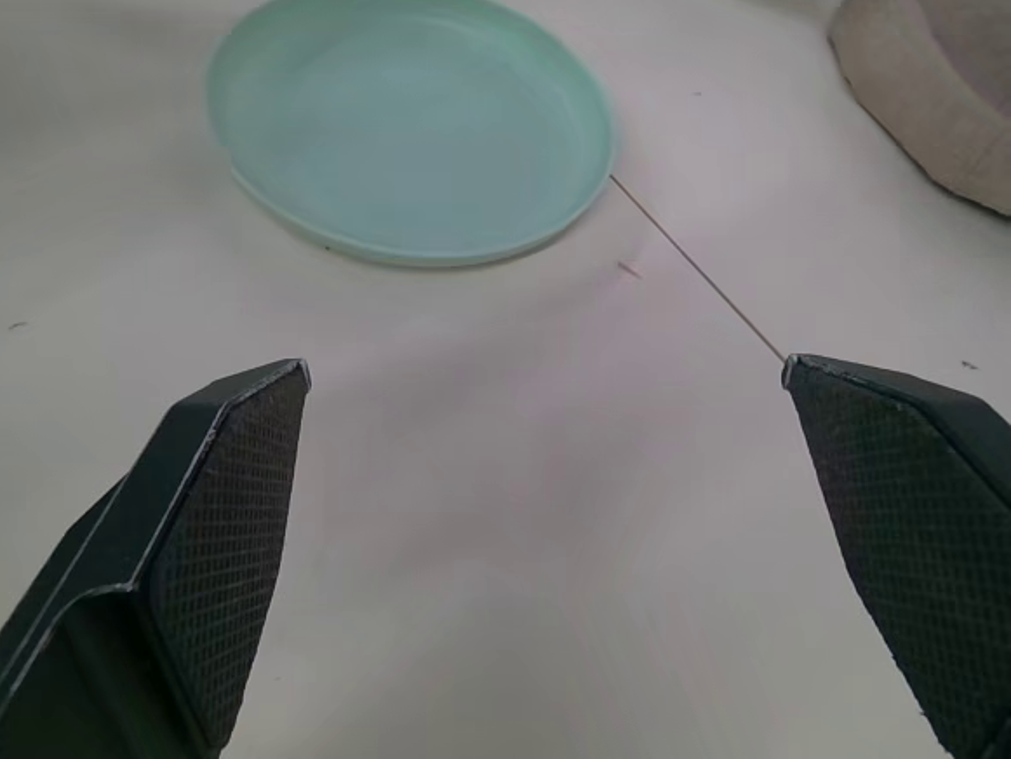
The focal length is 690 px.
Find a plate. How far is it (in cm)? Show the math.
Pixel: (411, 117)
Opposite edges: (207, 73), (609, 174)
Span in pixels = √((609 − 207)² + (174 − 73)²) = 414 px
Real span ≈ 19.8 cm
Depth = focal length × real span ÷ span in pixels = 690 × 19.8 ÷ 414 = 33.0 cm
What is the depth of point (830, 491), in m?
0.092
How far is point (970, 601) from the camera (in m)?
0.066
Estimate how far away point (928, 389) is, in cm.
7.7
